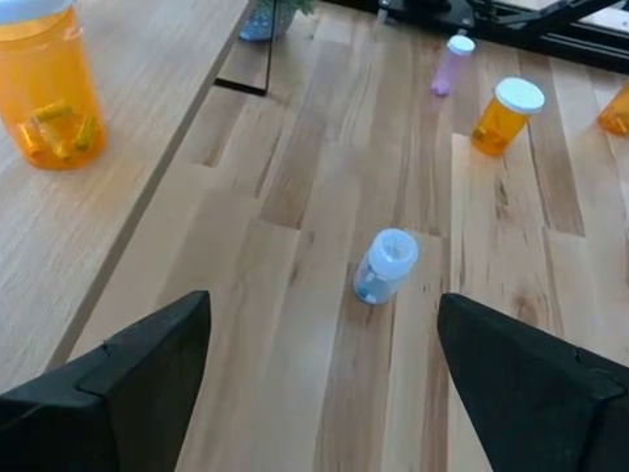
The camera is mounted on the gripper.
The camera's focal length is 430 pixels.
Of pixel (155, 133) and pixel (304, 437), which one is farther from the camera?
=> pixel (304, 437)
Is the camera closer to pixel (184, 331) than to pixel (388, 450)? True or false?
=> true
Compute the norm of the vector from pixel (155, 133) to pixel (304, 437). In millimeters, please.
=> around 216 millimeters
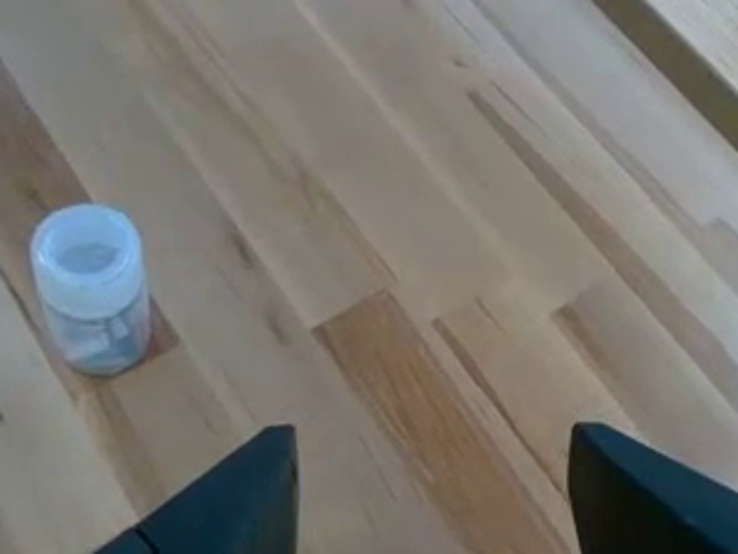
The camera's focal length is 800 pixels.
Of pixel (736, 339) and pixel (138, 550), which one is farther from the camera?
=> pixel (736, 339)
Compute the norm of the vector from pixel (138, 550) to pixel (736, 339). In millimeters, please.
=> around 334 millimeters
